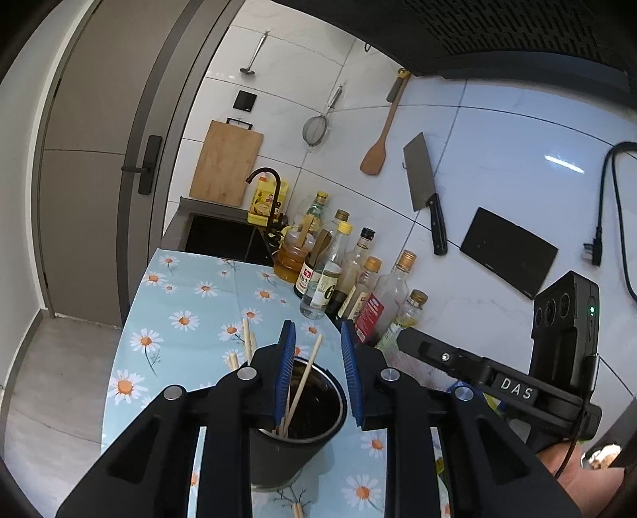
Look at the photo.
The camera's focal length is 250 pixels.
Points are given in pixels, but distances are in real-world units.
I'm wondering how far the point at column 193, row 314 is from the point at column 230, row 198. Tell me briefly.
Roughly 771 mm.

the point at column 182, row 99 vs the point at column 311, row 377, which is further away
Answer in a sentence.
That's the point at column 182, row 99.

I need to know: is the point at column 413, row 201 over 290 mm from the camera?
yes

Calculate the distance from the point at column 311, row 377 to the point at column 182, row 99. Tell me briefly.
About 1178 mm.

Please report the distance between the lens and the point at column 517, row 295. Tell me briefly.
Estimated at 296 mm.

